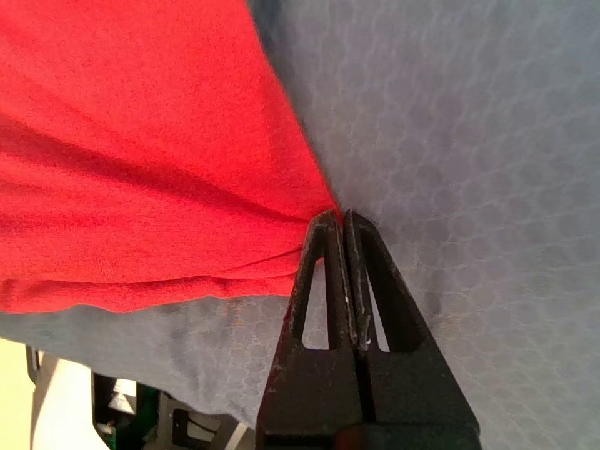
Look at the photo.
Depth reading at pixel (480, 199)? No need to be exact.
117mm.
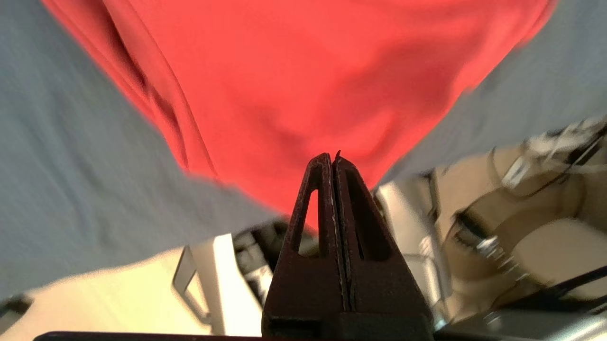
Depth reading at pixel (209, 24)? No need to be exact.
142mm.
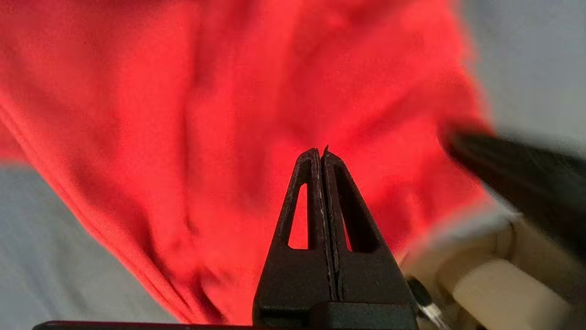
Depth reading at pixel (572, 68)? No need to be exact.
235mm.
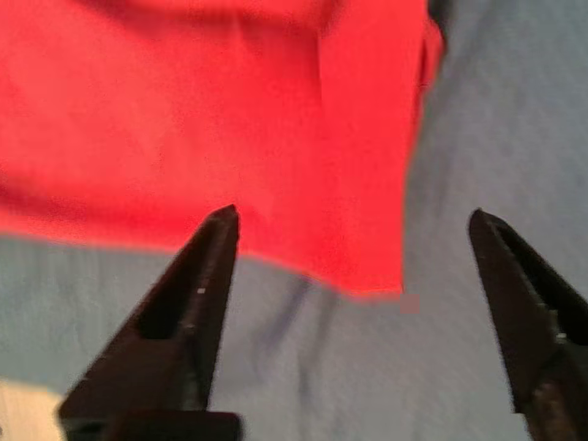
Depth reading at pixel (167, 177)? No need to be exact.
183mm.
